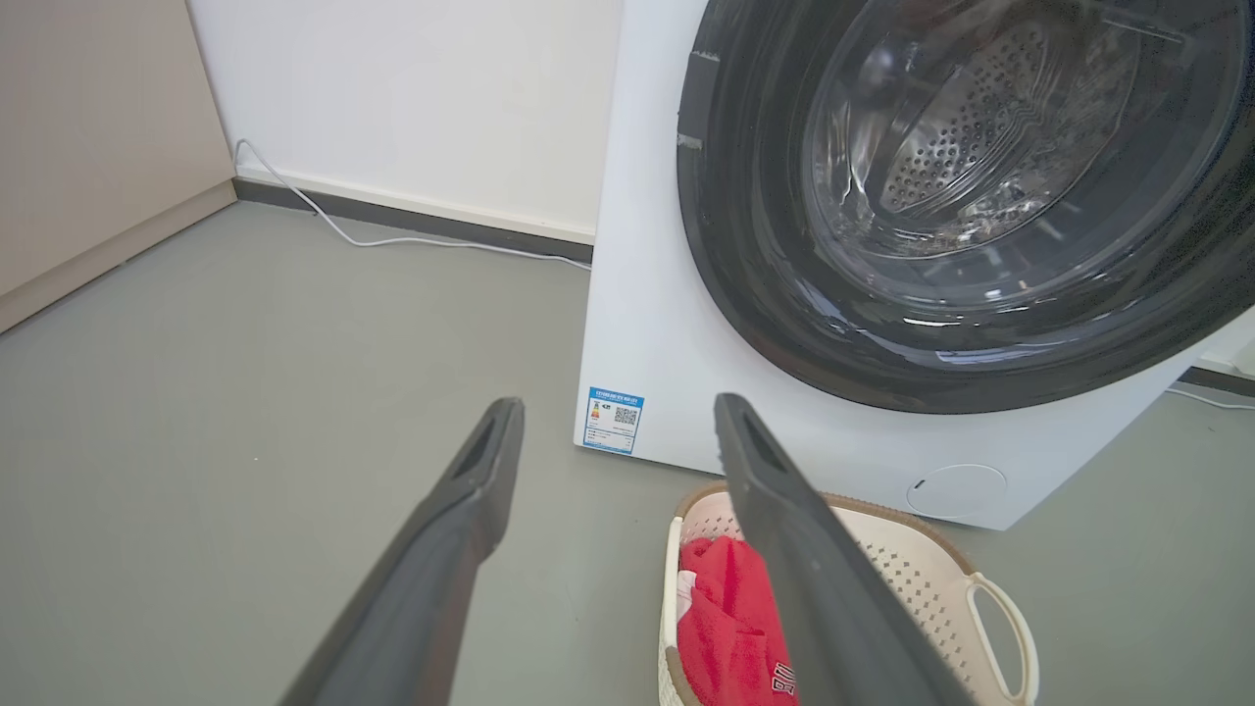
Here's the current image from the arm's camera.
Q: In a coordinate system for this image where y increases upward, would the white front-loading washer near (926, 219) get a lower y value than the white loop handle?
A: No.
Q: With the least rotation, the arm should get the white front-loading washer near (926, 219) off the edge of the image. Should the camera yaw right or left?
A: Left.
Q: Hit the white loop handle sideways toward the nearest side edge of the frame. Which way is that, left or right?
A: Right.
